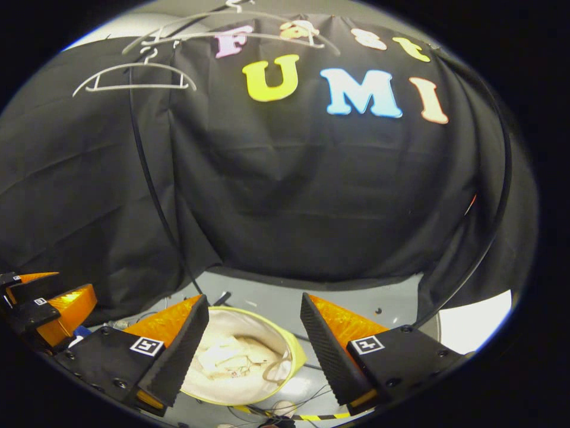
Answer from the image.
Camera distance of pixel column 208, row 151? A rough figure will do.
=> 800 millimeters.
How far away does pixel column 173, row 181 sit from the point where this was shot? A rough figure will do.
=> 851 millimeters.
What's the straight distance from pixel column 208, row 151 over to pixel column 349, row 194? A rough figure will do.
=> 675 millimeters.
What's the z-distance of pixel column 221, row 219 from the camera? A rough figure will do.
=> 913 millimeters.
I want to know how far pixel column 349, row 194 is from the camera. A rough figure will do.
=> 783 millimeters.
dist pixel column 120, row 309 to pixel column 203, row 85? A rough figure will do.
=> 1408 millimeters.
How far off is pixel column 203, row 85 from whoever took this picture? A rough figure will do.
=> 691 millimeters.
